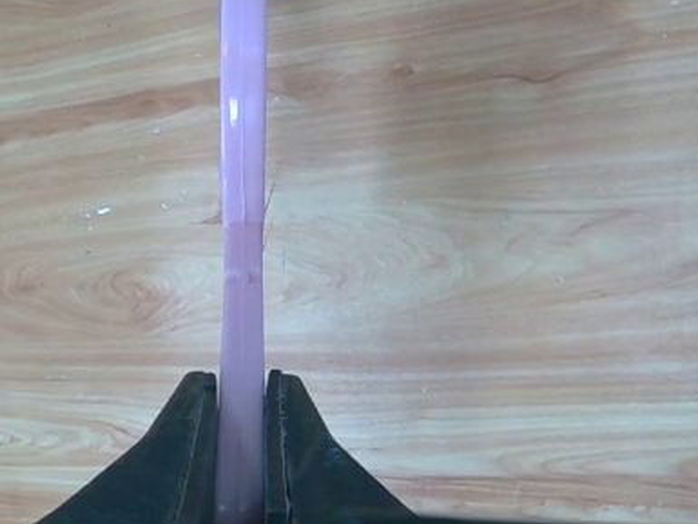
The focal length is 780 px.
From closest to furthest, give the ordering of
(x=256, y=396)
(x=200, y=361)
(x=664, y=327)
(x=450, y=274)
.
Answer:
(x=256, y=396) < (x=664, y=327) < (x=450, y=274) < (x=200, y=361)

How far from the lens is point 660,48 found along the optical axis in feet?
1.14

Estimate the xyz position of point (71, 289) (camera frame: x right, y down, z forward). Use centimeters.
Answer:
(-15.8, 1.5, 42.7)

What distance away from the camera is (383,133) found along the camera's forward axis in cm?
37.8

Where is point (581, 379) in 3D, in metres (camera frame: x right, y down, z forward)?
(0.101, 0.053, 0.359)

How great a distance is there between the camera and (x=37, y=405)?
0.44 m

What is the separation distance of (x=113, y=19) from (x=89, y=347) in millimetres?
181

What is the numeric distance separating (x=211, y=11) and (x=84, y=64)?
8.0 cm

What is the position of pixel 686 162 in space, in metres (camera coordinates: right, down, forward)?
(0.137, -0.041, 0.345)

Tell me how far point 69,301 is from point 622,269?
0.29 meters

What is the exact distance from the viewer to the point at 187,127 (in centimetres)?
40.5

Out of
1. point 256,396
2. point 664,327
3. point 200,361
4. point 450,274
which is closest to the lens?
point 256,396

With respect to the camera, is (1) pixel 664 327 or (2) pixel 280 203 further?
(2) pixel 280 203

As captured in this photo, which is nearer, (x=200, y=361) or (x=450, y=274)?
(x=450, y=274)

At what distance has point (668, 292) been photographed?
0.35m

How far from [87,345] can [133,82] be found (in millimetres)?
148

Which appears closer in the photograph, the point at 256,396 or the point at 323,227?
the point at 256,396

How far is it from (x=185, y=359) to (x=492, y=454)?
0.16 meters

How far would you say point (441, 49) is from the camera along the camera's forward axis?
0.37m

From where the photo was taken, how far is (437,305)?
0.37 m

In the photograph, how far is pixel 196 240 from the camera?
0.41m

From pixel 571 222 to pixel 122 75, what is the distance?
0.790 ft

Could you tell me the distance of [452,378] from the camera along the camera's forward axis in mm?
373
